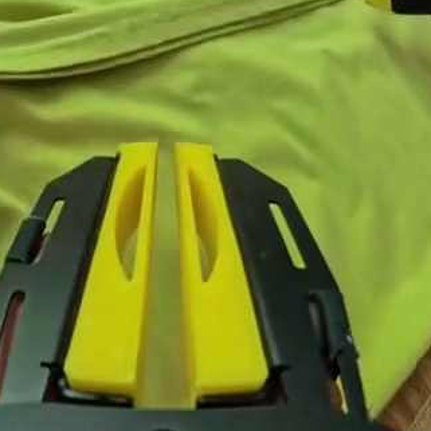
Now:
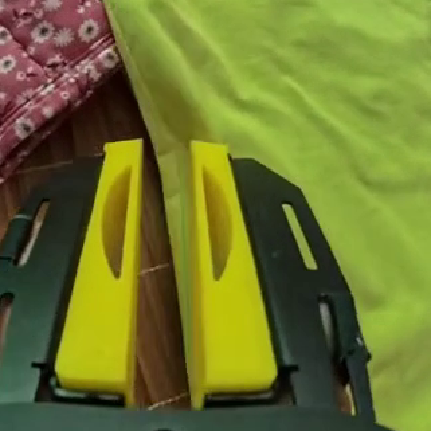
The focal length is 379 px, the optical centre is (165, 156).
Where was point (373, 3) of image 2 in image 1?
[224, 50]
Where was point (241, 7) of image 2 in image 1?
[72, 108]
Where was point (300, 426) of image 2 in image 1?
on the gripper
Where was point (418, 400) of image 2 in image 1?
out of view
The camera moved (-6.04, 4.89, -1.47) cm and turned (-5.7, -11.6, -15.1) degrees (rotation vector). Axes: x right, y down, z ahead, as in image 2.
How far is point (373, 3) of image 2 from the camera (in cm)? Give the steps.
In image 1: (224, 50)
Lens distortion: too large to triangulate
Depth by eye ≈ 33.7 cm
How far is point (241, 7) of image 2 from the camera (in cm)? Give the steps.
In image 1: (72, 108)
Lens distortion: too large to triangulate
Depth by eye ≈ 29.6 cm
